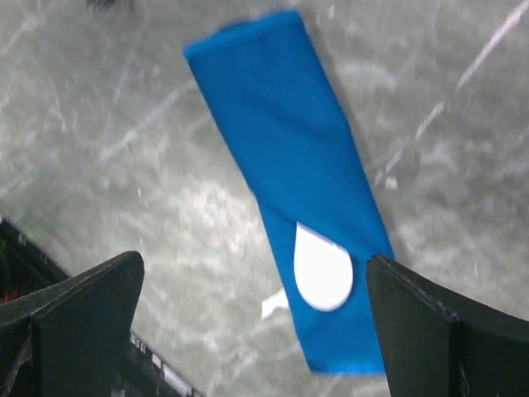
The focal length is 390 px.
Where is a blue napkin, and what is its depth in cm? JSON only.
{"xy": [255, 66], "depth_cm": 26.2}
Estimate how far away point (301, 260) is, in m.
0.29
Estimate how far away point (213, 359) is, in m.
0.35
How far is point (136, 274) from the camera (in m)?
0.14
